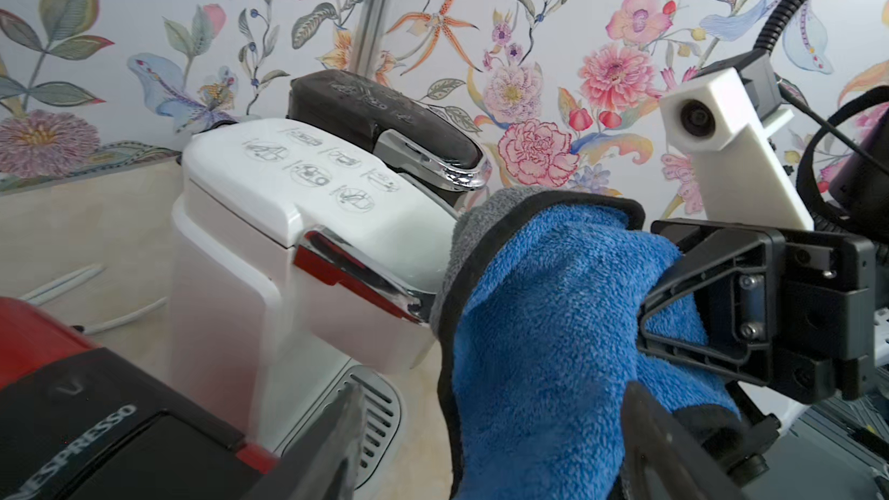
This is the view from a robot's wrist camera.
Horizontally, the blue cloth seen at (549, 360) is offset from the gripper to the right.
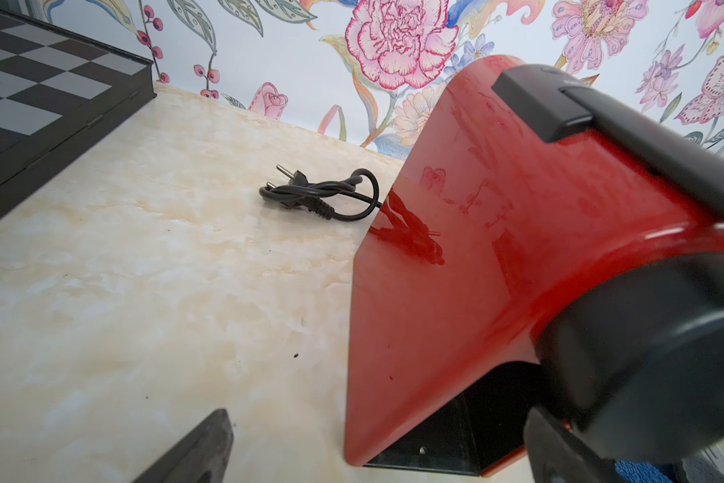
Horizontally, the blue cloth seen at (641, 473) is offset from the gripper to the right.
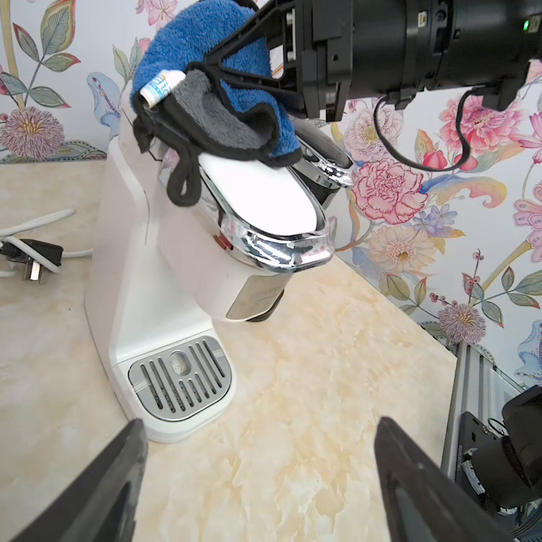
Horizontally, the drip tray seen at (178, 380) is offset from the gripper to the left.
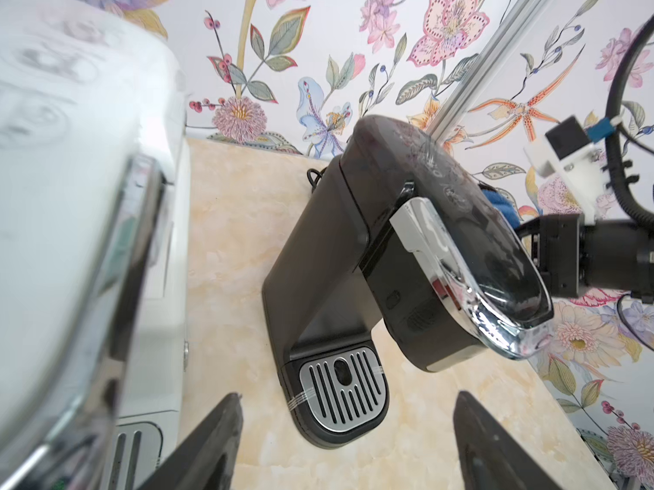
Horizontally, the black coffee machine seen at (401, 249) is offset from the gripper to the right.
